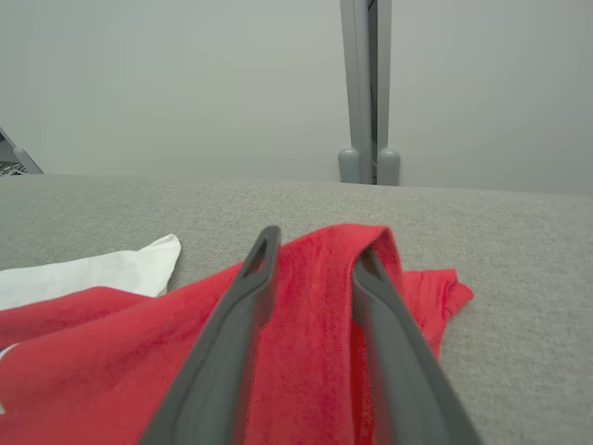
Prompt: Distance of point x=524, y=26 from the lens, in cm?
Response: Roughly 33.7cm from the viewpoint.

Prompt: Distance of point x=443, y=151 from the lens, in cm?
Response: Roughly 48.1cm from the viewpoint.

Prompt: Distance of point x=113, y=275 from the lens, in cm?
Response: Roughly 20.2cm from the viewpoint.

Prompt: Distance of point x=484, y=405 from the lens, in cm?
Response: Roughly 12.1cm from the viewpoint.

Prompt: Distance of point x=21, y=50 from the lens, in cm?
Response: Roughly 63.1cm from the viewpoint.

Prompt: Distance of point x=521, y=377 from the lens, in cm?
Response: Roughly 12.6cm from the viewpoint.

